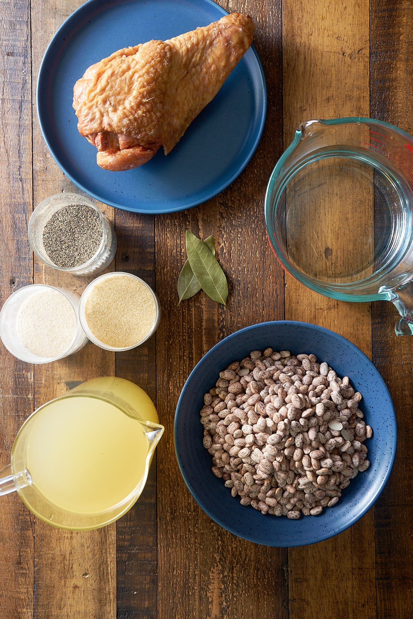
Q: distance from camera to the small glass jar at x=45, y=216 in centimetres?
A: About 47.6 centimetres.
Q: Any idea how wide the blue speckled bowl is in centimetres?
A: About 18.6 centimetres.
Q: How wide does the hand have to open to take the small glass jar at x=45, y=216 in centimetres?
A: About 6.9 centimetres.
